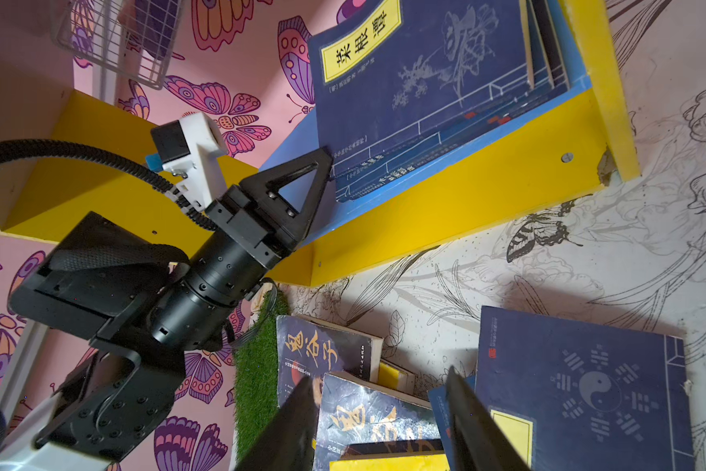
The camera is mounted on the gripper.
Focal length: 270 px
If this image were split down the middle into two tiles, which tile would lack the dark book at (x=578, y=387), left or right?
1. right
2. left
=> 2. left
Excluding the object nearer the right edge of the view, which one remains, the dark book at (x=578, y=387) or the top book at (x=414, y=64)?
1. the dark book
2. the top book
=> 2. the top book
